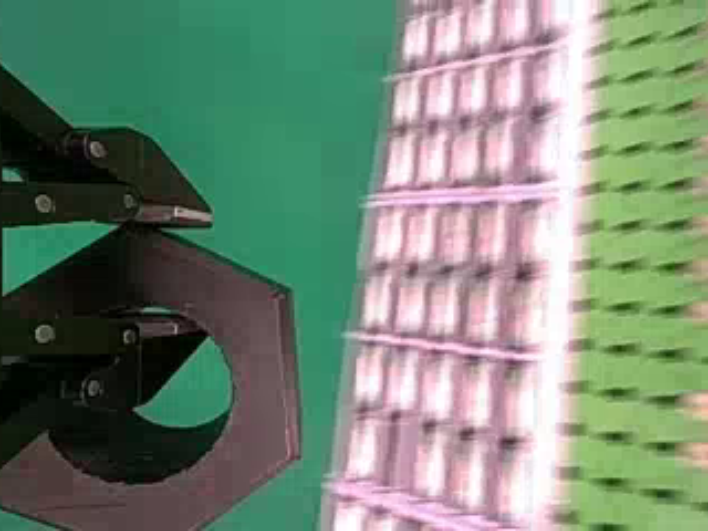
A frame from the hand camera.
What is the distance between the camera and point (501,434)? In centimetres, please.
I'd say 44.0 centimetres.

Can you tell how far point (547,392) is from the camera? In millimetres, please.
Estimated at 472 millimetres.

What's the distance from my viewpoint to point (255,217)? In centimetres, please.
The depth is 44.9 centimetres.

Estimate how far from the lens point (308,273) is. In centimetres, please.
Maybe 50.6 centimetres.

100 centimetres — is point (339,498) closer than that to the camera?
Yes.

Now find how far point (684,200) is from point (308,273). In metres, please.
approx 0.436 metres

